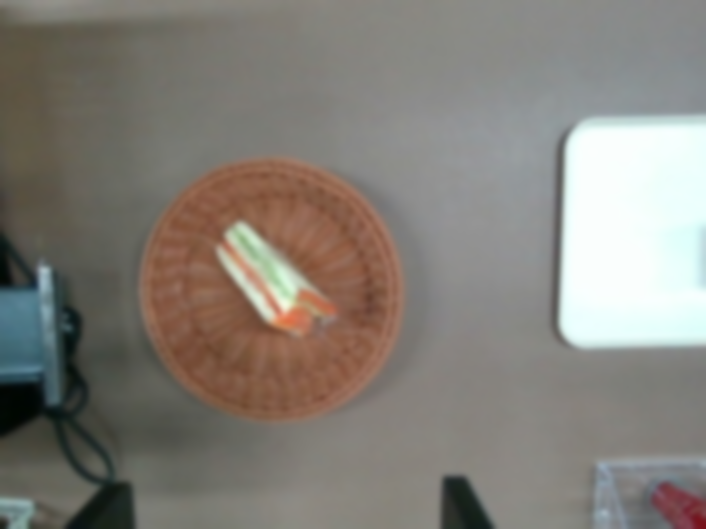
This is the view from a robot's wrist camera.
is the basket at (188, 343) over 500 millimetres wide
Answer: nope
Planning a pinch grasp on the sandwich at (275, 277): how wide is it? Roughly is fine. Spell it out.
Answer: fifty-five millimetres
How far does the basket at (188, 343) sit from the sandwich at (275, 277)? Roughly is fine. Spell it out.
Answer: one hundred sixty-four millimetres
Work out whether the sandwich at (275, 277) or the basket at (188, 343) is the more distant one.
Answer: the basket
